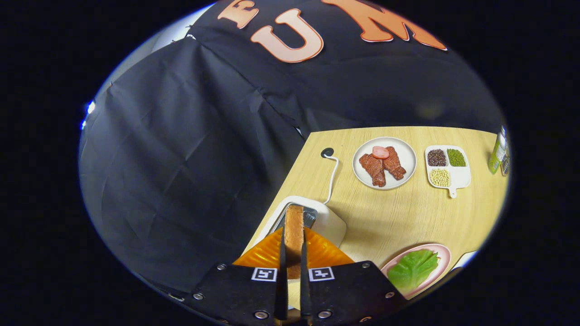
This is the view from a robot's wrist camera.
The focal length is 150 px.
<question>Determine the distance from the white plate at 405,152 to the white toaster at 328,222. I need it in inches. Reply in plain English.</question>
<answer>About 13.6 inches apart.</answer>
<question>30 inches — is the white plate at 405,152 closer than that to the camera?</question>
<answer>yes</answer>
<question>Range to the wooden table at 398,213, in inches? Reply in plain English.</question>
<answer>Looks like 11.3 inches.</answer>
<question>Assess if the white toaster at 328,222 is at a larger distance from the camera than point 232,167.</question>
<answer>no</answer>
